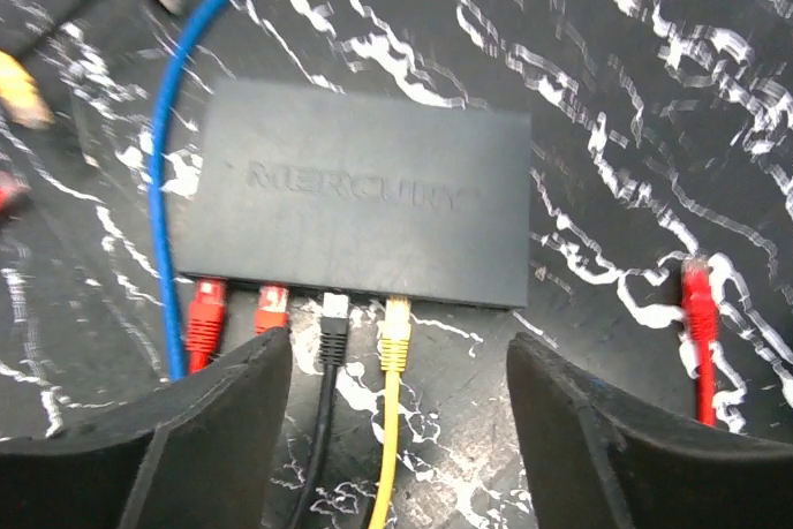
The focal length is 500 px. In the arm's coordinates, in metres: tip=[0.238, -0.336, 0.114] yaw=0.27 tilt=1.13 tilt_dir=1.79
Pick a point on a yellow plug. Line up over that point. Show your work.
Yellow plug: at (12, 83)
Where the gripper would land: (377, 367)
Error right in the image ≈ -0.168 m
Error up in the image ≈ 0.119 m
Image right, in the arm's axes = (cos(yaw), sin(yaw)) = (cos(0.27), sin(0.27)) = (0.964, 0.267)
Image up, in the arm's axes = (-sin(yaw), cos(yaw)) = (-0.267, 0.964)
Move = error right × image right + error up × image up = -0.168 × (0.964, 0.267) + 0.119 × (-0.267, 0.964) = (-0.194, 0.070) m
Target = tip + move = (0.238, -0.336) + (-0.194, 0.070) = (0.044, -0.266) m
Distance to move = √((-0.194)² + 0.070²) = 0.206 m
Already lined up (within 0.02 m)? 0.206 ≥ 0.02, so no
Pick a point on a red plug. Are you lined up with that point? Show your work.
Red plug: at (696, 291)
Where the gripper would land: (377, 367)
Error right in the image ≈ 0.165 m
Error up in the image ≈ 0.041 m
Image right, in the arm's axes = (cos(yaw), sin(yaw)) = (cos(0.27), sin(0.27)) = (0.964, 0.267)
Image up, in the arm's axes = (-sin(yaw), cos(yaw)) = (-0.267, 0.964)
Move = error right × image right + error up × image up = 0.165 × (0.964, 0.267) + 0.041 × (-0.267, 0.964) = (0.148, 0.084) m
Target = tip + move = (0.238, -0.336) + (0.148, 0.084) = (0.386, -0.252) m
Distance to move = √(0.148² + 0.084²) = 0.170 m
Lined up (within 0.02 m)? 0.170 ≥ 0.02, so no
